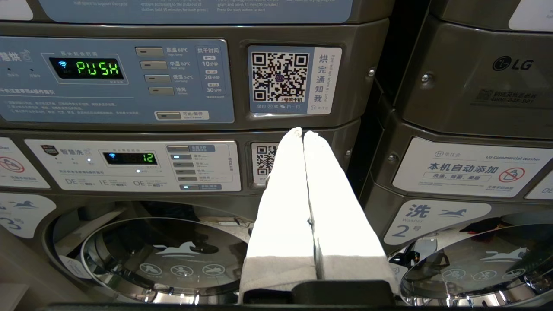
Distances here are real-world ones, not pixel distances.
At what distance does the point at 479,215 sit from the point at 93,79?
24.16 inches

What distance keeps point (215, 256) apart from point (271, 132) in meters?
0.392

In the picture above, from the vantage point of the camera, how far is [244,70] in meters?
0.309

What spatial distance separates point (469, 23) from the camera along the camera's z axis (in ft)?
0.939

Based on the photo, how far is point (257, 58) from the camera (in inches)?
11.92

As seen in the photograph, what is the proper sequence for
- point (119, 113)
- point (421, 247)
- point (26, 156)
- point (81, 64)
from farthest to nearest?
1. point (421, 247)
2. point (26, 156)
3. point (119, 113)
4. point (81, 64)

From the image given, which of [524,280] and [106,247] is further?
[524,280]

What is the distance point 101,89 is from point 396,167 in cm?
41.3

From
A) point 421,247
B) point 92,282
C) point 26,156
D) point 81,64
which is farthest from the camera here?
point 92,282

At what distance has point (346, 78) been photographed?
32.8 centimetres

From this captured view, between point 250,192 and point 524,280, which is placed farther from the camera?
point 524,280

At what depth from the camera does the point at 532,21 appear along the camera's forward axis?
273 mm

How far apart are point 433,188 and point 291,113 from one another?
0.272 m

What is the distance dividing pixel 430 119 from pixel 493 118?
2.83 inches

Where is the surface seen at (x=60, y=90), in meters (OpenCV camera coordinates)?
(-0.247, -0.076, 0.320)

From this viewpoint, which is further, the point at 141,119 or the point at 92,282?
the point at 92,282

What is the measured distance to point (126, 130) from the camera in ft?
1.178

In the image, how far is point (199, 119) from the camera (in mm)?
348

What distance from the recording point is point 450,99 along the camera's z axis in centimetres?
34.2

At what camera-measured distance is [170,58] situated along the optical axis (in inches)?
11.54

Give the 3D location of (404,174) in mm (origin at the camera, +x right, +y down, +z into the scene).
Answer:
(196, 25, 443)

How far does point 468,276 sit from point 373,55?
664 mm

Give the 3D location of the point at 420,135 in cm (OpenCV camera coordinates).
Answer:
(19.6, -3.1, 39.2)
